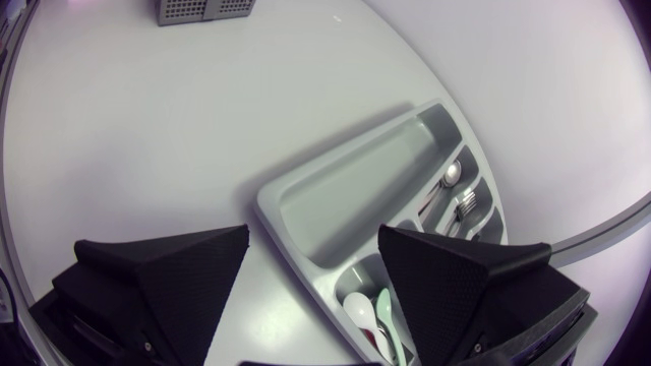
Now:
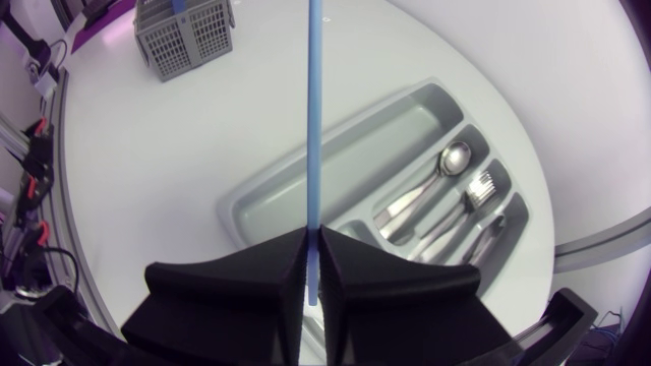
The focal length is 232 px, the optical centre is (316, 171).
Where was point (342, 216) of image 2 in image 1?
[396, 215]
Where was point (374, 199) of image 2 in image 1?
[416, 202]
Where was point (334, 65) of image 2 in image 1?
[350, 64]
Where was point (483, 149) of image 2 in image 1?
[472, 168]
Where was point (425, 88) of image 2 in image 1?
[433, 107]
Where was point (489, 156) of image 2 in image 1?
[479, 174]
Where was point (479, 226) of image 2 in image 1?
[472, 231]
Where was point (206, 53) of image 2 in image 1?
[225, 9]
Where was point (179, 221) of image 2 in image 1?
[178, 215]
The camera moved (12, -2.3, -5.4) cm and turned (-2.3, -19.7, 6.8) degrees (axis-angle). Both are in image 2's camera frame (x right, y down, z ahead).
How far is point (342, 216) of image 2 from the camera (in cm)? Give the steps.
Match in image 1: (396, 215)
Lens distortion: small
Without the rotation = (396, 215) rotated by (2.3, 19.7, -6.8) degrees = (506, 197)
Parallax in x = 506 - 342 = 164 px
Pixels from centre = 506 - 316 = 190 px
Depth = (focal length × move right - pixels from centre × move ahead) / parallax = (232 × 12 - 190 × (-5.4)) / 164 = (2784 - (-1026)) / 164 = 3810 / 164 = 23.2 cm
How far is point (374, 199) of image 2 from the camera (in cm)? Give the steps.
Match in image 1: (416, 202)
Lens distortion: too large to triangulate
Depth ≈ 22.9 cm
